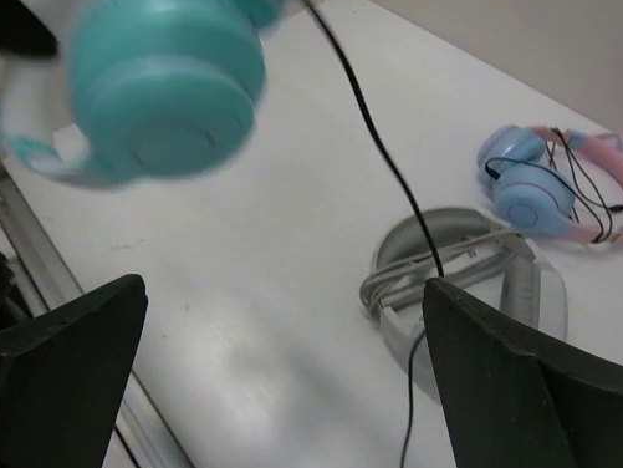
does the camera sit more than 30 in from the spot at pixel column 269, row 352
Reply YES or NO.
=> NO
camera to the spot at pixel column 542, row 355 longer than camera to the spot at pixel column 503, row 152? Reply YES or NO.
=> NO
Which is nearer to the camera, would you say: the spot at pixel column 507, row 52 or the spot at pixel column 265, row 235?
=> The spot at pixel column 265, row 235
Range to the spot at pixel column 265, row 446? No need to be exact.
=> 18 in
